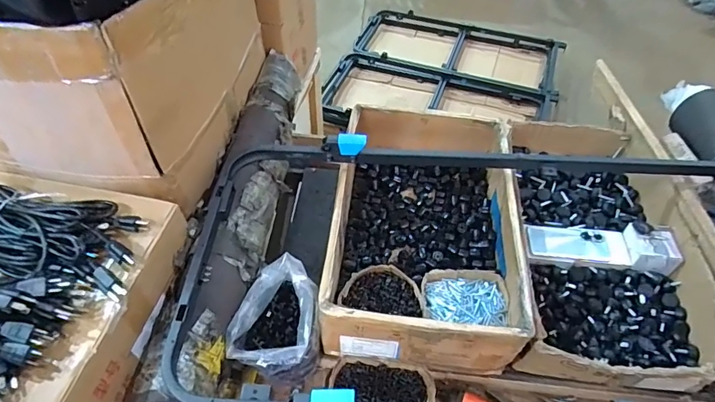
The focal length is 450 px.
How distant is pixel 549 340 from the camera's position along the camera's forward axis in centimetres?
85.7

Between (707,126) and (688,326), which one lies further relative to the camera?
(707,126)

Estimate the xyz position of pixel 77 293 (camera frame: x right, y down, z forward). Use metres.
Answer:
(-0.387, 0.129, 0.623)

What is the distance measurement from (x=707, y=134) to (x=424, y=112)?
0.663 meters

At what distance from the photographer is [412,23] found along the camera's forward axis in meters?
2.652

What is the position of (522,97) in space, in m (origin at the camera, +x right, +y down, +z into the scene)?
(0.821, -0.512, 2.229)

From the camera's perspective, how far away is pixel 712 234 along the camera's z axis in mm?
837

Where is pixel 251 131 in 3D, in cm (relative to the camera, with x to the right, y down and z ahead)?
(-23.0, -15.0, 97.3)

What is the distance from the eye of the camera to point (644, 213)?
1.008m

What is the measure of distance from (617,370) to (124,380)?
0.759 m

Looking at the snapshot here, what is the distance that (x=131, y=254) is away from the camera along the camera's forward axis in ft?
2.209

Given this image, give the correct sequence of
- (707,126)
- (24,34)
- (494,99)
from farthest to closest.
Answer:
1. (494,99)
2. (707,126)
3. (24,34)

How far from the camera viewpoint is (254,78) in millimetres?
1070

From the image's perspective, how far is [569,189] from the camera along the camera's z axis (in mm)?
1082

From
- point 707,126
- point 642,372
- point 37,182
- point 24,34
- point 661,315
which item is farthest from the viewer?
point 707,126

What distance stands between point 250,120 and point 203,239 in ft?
1.161

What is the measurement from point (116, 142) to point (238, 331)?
0.356m

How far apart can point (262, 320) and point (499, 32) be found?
2.389m

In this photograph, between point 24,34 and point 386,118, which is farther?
point 386,118

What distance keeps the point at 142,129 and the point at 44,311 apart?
28.2 centimetres

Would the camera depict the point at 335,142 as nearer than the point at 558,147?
Yes

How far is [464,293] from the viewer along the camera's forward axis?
0.860 meters

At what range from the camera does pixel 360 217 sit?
40.20 inches
